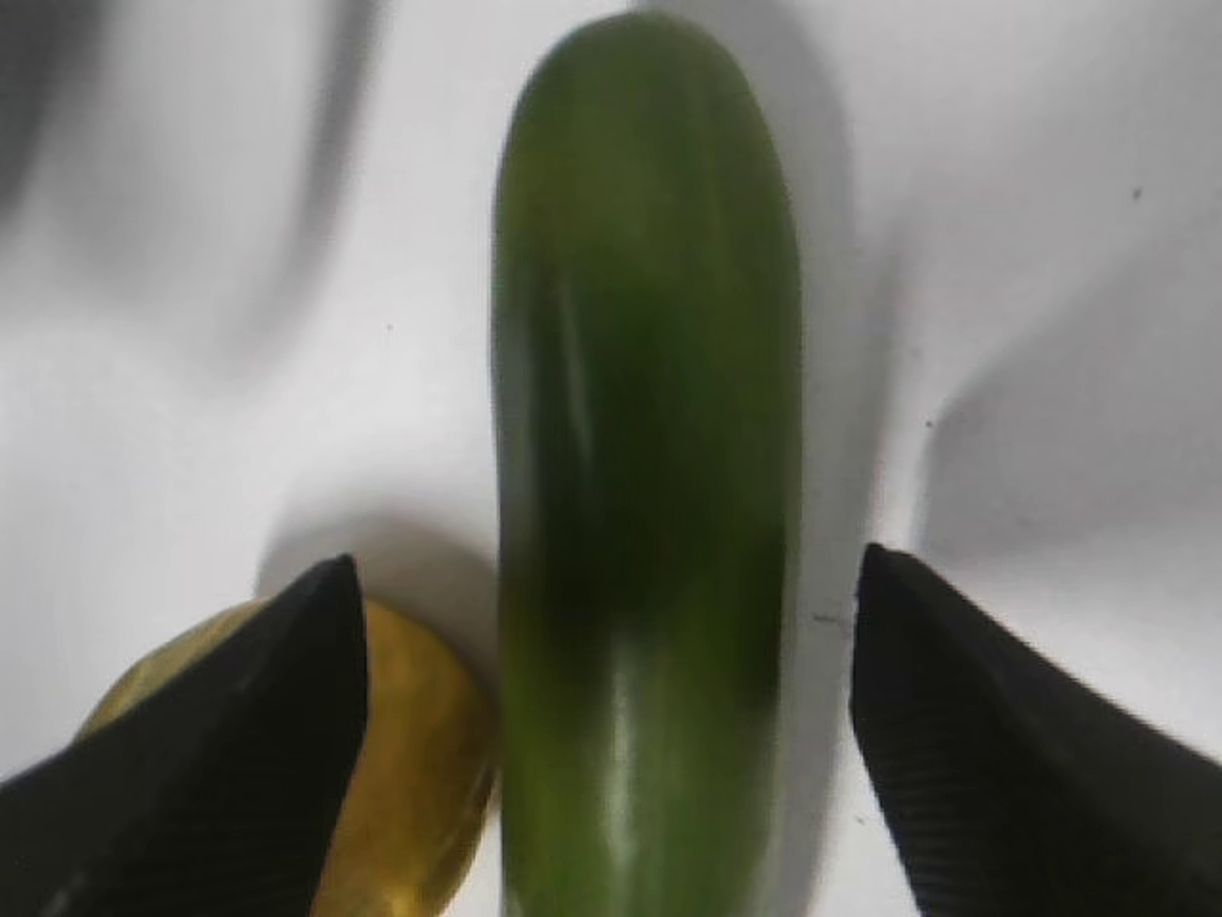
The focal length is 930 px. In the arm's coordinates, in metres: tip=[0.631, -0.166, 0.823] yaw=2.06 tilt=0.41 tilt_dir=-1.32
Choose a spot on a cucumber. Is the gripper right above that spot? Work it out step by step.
Cucumber: at (650, 440)
Going straight down, the gripper lands at: (606, 620)
Error right in the picture ≈ 0.006 m
Error up in the picture ≈ 0.026 m
Picture right, in the arm's axes = (cos(yaw), sin(yaw)) = (cos(2.06), sin(2.06)) = (-0.470, 0.883)
Picture up, in the arm's axes = (-sin(yaw), cos(yaw)) = (-0.883, -0.470)
Move = error right × picture right + error up × picture up = 0.006 × (-0.470, 0.883) + 0.026 × (-0.883, -0.470) = (-0.026, -0.007) m
New position = tip + move = (0.631, -0.166) + (-0.026, -0.007) = (0.605, -0.173) m
Distance to move = √((-0.026)² + (-0.007)²) = 0.027 m
Lined up (within 0.02 m)? 0.027 ≥ 0.02, so no
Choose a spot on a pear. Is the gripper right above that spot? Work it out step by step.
Pear: at (411, 767)
Going straight down, the gripper lands at: (606, 620)
Error right in the picture ≈ -0.034 m
Error up in the picture ≈ -0.033 m
Picture right, in the arm's axes = (cos(yaw), sin(yaw)) = (cos(2.06), sin(2.06)) = (-0.470, 0.883)
Picture up, in the arm's axes = (-sin(yaw), cos(yaw)) = (-0.883, -0.470)
Move = error right × picture right + error up × picture up = -0.034 × (-0.470, 0.883) + (-0.033) × (-0.883, -0.470) = (0.045, -0.015) m
New position = tip + move = (0.631, -0.166) + (0.045, -0.015) = (0.676, -0.181) m
Distance to move = √(0.045² + (-0.015)²) = 0.047 m
Lined up (within 0.02 m)? 0.047 ≥ 0.02, so no
